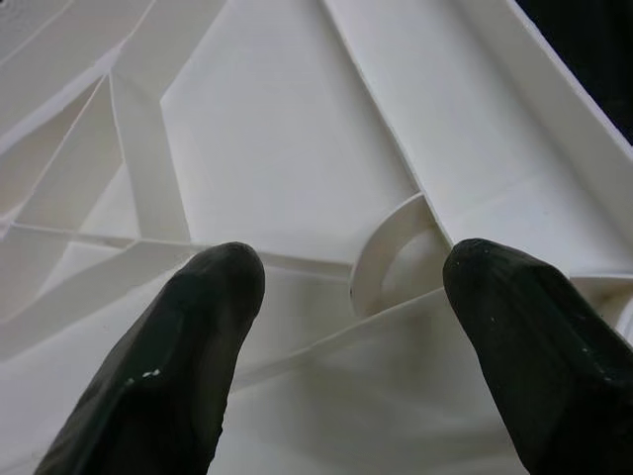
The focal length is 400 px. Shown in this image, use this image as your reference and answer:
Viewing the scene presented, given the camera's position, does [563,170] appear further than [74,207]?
No

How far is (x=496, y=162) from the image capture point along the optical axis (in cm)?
13.0

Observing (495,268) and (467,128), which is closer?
(495,268)

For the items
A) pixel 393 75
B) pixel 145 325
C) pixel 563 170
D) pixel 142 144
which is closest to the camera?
pixel 145 325

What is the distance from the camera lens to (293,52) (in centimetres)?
17.6

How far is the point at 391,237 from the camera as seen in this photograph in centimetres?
13.7

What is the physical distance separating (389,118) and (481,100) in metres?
0.032

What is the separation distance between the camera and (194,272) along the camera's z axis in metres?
0.078

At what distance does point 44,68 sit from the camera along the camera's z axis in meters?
0.233

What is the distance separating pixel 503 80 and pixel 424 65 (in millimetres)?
29

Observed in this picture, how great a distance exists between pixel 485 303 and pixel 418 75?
0.330 ft

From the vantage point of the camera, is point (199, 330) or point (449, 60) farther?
point (449, 60)

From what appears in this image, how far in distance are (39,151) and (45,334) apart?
0.360 feet

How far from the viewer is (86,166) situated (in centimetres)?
21.5

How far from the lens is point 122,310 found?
18.1cm

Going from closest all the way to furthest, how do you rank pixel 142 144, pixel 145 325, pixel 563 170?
pixel 145 325
pixel 563 170
pixel 142 144

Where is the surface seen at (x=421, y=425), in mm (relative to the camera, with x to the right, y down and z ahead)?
(30, 54, 114)

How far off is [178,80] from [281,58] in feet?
0.197

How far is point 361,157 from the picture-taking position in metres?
0.151

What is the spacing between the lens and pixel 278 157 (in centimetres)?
16.7

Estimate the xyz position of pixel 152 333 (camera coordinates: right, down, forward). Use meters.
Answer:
(-0.025, 0.015, 0.061)

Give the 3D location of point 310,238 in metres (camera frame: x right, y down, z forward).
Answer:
(-0.002, 0.001, 0.152)

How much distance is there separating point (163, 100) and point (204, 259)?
151 mm
